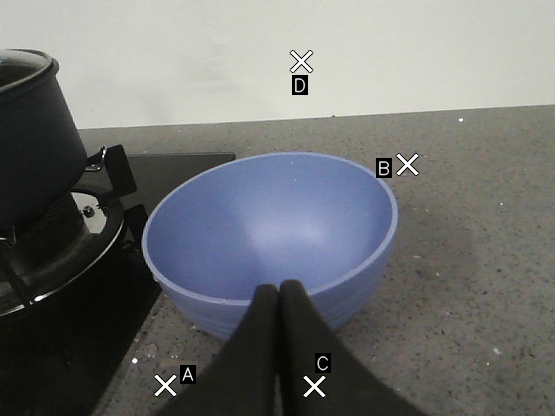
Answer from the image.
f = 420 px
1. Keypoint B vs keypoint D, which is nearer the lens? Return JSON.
{"result": "keypoint B"}
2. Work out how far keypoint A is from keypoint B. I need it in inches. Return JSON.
{"result_in": 11.5}
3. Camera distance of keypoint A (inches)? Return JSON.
{"result_in": 9.6}
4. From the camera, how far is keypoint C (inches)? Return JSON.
{"result_in": 2.6}
